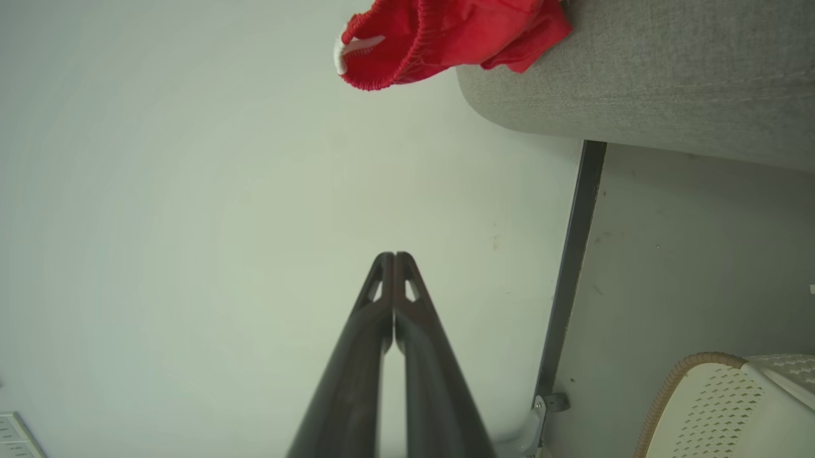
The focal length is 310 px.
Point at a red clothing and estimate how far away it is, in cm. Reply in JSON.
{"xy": [417, 37], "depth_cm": 17.0}
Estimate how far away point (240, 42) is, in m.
0.436
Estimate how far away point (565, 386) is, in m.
0.792
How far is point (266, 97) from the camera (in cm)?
47.3
